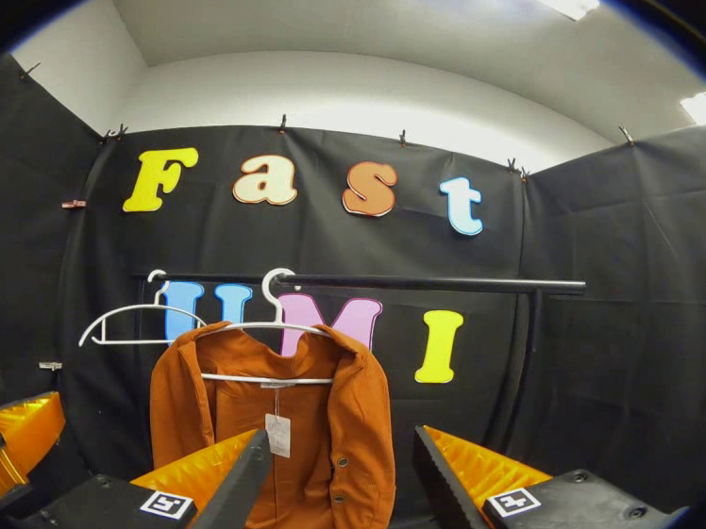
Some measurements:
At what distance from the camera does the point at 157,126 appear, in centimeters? It's about 99.3cm away.
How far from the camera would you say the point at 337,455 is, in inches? 17.3in, roughly.
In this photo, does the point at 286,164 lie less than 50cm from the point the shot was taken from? no
